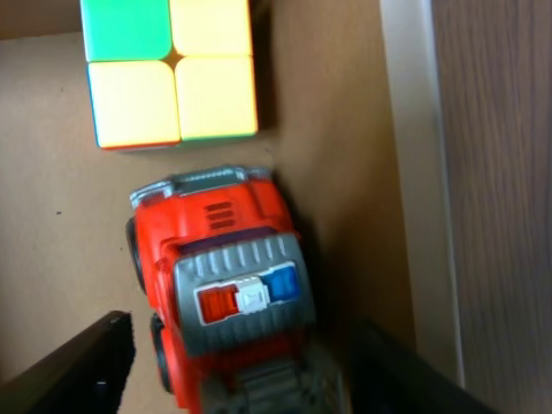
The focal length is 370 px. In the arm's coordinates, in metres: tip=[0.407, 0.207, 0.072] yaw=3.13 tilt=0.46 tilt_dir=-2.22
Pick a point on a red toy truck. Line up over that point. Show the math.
Red toy truck: pixel (222, 275)
Going straight down, the gripper lands at: (226, 328)
Error right in the image ~ 0.000 m
Error up in the image ~ 0.014 m
Image right, in the arm's axes = (cos(yaw), sin(yaw)) = (cos(3.13), sin(3.13)) = (-1.000, 0.012)
Image up, in the arm's axes = (-sin(yaw), cos(yaw)) = (-0.012, -1.000)
Move = error right * image right + error up * image up = 0.000 * (-1.000, 0.012) + 0.014 * (-0.012, -1.000) = (0.000, -0.014) m
Goal = tip + move = (0.407, 0.207) + (0.000, -0.014) = (0.407, 0.193) m
Distance to move = sqrt(0.000**2 + (-0.014)**2) = 0.014 m
Lined up before the move (within 0.02 m)? 0.014 < 0.02, so yes
